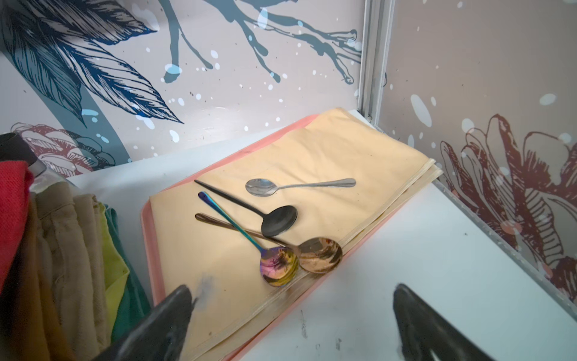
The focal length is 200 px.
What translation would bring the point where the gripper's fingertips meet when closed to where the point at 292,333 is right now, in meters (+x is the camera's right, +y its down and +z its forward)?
(0.002, 0.080, 0.088)

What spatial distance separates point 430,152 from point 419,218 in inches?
6.29

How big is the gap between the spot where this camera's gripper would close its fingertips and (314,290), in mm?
126

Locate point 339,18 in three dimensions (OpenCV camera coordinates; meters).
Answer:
(0.103, -0.308, 0.418)

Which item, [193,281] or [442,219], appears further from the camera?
[442,219]

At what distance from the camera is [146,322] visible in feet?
0.233

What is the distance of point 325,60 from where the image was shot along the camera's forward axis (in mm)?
455

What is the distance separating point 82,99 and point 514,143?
70.2cm

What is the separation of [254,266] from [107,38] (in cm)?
45.7

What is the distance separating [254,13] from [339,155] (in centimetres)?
30.4

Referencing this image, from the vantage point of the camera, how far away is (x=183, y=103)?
1.455 ft

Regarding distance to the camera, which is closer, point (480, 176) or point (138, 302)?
point (138, 302)

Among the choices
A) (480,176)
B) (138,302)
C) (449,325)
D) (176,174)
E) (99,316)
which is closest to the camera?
(449,325)

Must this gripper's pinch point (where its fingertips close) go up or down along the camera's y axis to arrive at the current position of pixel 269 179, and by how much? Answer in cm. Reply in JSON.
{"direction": "up", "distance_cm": 4.9}

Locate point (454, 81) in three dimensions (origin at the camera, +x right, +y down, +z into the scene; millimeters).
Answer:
(230, -125, 280)

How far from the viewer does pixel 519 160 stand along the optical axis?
0.227 m

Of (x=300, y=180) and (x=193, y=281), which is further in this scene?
(x=300, y=180)

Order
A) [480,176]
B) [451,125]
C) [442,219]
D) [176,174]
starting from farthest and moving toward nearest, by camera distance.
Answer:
[176,174], [451,125], [480,176], [442,219]

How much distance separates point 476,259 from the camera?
0.674 ft

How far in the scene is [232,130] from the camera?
0.490m

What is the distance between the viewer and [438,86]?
0.307 m

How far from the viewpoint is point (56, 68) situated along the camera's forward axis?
37.0 cm

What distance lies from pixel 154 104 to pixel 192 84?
0.306ft

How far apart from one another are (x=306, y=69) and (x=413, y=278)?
420 mm

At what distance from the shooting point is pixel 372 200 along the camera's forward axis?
0.879ft

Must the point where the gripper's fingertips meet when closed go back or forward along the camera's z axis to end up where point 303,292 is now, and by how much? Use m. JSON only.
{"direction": "forward", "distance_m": 0.098}

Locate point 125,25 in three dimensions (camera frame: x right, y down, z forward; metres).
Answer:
(-0.293, -0.254, 0.359)
